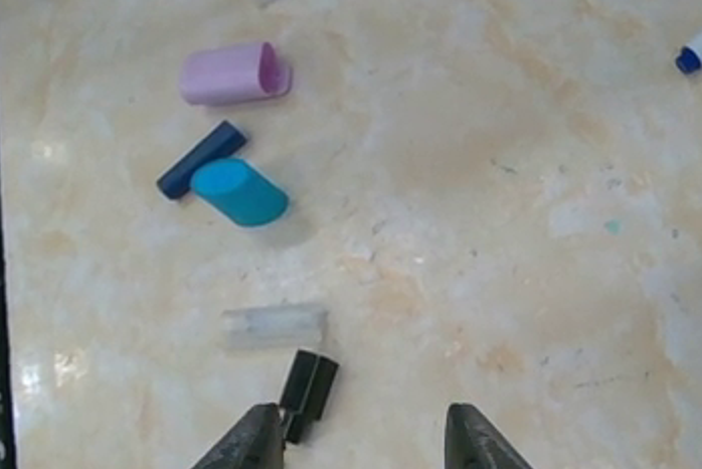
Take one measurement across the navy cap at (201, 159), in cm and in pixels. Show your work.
Real size: about 4.2 cm
Edges: (161, 193), (238, 129)
Size in pixels = sqrt((238 - 161)^2 + (193 - 129)^2) = 100 px
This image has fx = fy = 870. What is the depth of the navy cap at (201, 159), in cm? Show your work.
Depth = focal length * real size / size in pixels = 870 * 4.2 / 100 = 36.5 cm
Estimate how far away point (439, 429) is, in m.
0.30
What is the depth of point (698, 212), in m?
0.29
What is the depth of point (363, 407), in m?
0.31
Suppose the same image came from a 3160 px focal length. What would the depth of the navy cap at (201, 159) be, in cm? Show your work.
Depth = focal length * real size / size in pixels = 3160 * 4.2 / 100 = 132.7 cm
